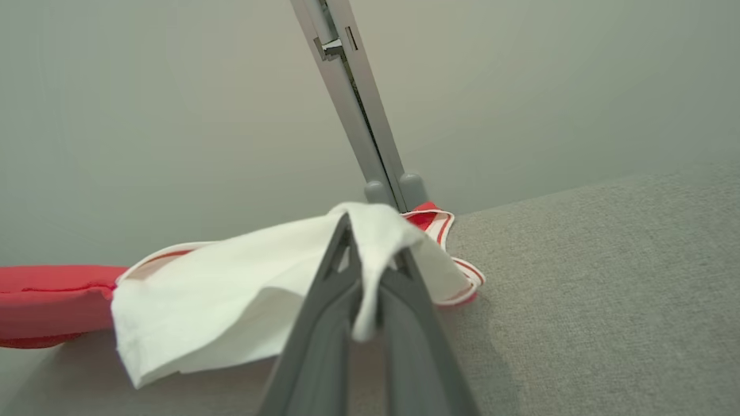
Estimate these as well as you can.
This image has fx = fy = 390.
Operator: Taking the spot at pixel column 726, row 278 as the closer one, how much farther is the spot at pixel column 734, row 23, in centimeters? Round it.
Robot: 28
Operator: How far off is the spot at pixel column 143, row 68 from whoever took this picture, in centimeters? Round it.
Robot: 61
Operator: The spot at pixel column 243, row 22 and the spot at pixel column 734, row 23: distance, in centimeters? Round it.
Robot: 68
